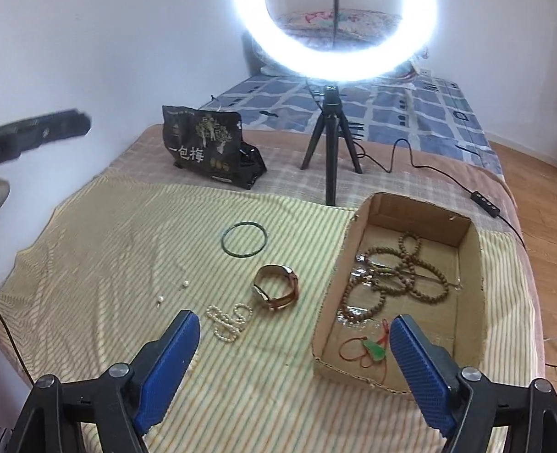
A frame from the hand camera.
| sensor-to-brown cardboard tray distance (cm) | 27.4 |
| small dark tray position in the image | Can't see any small dark tray |
